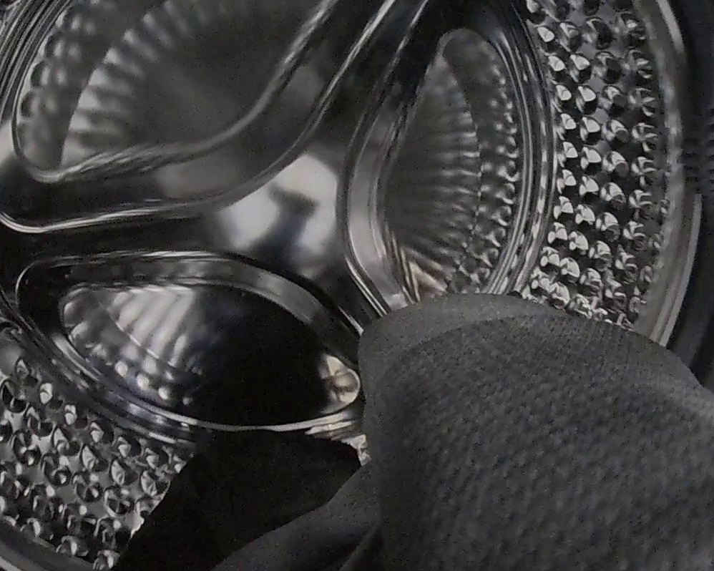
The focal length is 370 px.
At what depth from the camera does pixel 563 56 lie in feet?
0.783

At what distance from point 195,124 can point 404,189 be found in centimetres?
16.7

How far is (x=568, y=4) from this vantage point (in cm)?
19.9

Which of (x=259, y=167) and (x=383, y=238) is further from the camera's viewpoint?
(x=383, y=238)

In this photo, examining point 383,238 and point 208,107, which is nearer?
point 208,107

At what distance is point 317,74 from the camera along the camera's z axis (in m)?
0.249

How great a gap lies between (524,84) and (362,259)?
216 mm

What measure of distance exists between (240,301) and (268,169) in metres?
0.109

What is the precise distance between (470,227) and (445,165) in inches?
2.77

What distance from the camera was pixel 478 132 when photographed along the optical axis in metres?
0.318

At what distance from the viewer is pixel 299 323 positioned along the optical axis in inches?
12.78

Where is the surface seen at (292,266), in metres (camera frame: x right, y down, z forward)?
(-0.050, -0.015, 0.296)

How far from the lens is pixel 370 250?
31.0 cm

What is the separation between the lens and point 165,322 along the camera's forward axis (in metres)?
0.302

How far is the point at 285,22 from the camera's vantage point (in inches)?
9.60

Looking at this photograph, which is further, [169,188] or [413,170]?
[413,170]

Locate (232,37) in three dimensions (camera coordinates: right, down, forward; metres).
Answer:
(-0.098, -0.177, 0.242)

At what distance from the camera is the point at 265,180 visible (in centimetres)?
26.1

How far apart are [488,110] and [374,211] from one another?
14.8 cm

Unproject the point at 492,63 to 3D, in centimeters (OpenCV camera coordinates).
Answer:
(11.3, -20.3, 28.8)

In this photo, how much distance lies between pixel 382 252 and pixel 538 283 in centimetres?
16.9
